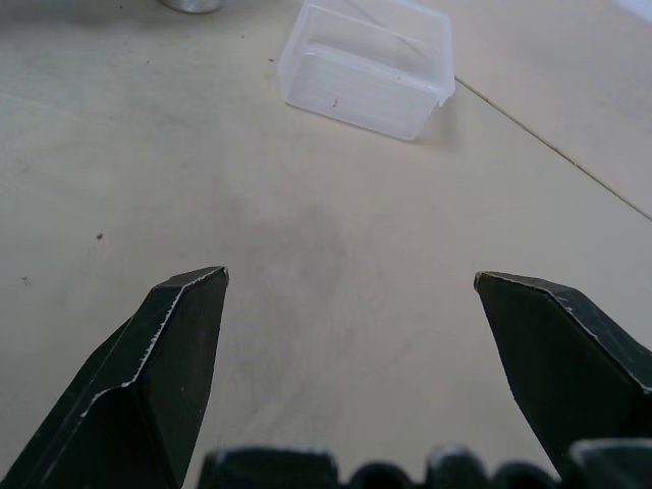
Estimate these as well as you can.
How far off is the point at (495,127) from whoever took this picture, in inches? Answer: It's about 11.6 in away.
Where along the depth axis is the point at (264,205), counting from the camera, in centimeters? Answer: 20.0 cm from the camera.
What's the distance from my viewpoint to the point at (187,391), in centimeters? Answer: The point at (187,391) sits about 7.2 cm away.
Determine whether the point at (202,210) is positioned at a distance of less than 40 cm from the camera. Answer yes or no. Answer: yes
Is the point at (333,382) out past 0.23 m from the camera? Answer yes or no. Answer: no
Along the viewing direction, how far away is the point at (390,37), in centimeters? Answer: Looks like 31.4 cm.
